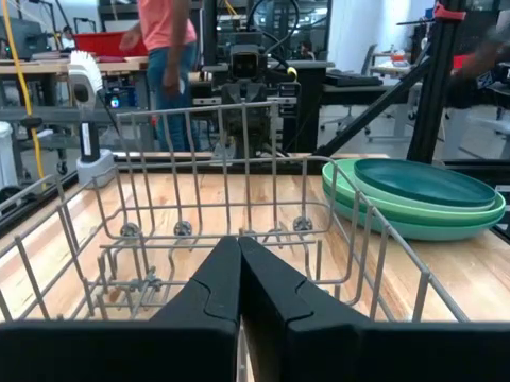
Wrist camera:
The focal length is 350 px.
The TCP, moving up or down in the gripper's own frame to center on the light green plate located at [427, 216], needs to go 12 centimeters down.
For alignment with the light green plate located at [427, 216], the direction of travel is right.
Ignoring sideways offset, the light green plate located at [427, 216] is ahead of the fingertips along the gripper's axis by 30 centimeters.
